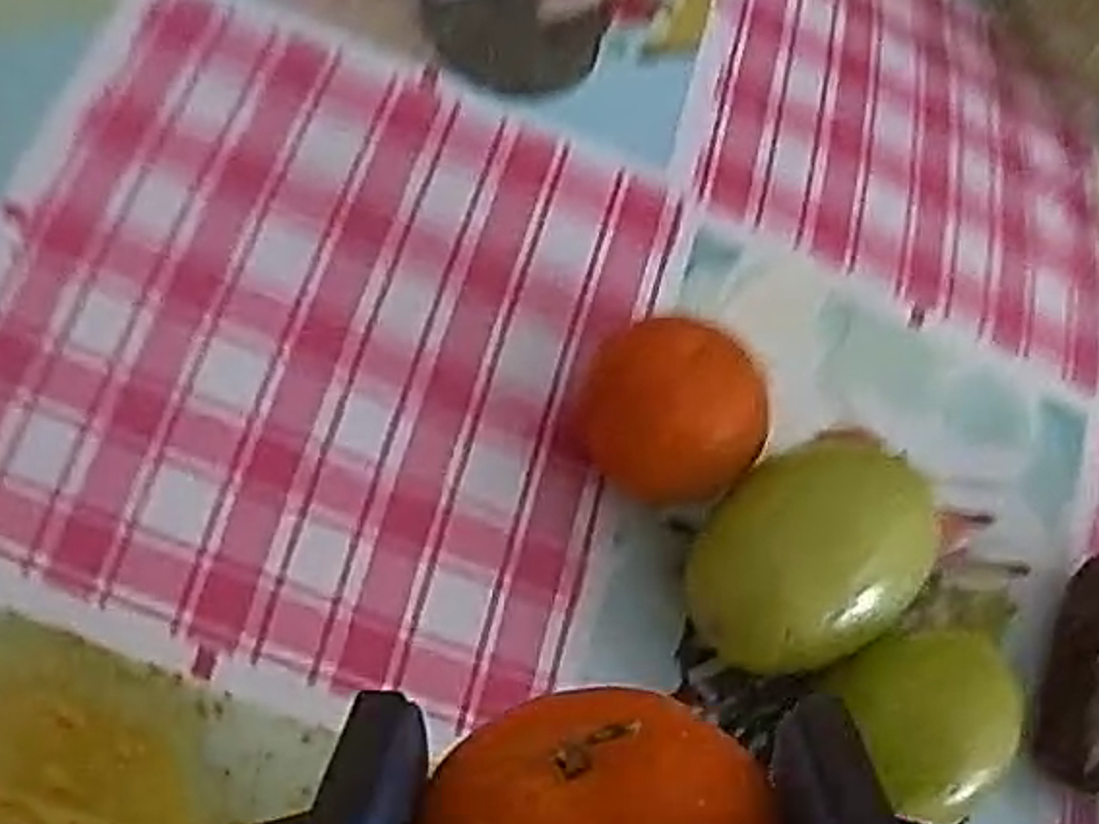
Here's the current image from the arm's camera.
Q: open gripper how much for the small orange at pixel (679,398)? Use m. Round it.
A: Somewhere near 0.03 metres.
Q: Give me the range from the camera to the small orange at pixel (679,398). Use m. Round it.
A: About 0.21 metres.
